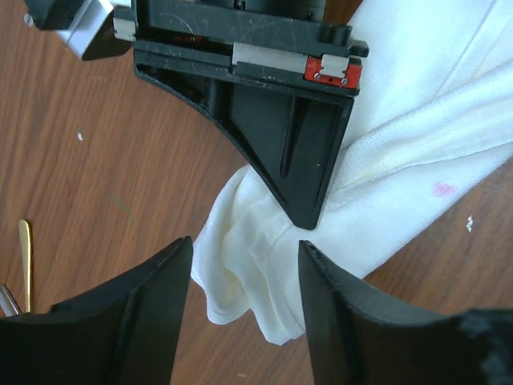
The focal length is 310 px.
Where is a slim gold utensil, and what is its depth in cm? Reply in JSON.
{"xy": [26, 232], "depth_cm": 26.8}
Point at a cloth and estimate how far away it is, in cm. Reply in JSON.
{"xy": [430, 130], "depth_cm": 15.3}
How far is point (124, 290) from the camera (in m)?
0.09
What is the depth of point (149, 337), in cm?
9.1
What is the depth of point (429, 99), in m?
0.16
